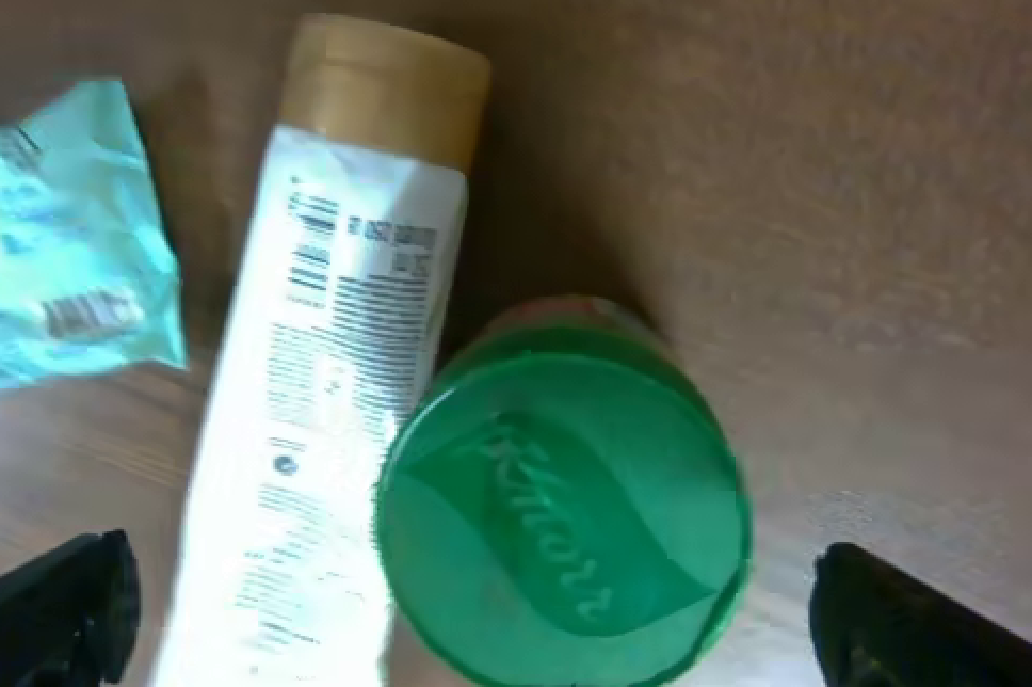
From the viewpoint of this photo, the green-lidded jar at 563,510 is 0.119 m away.
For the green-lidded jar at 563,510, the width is 0.067 m.
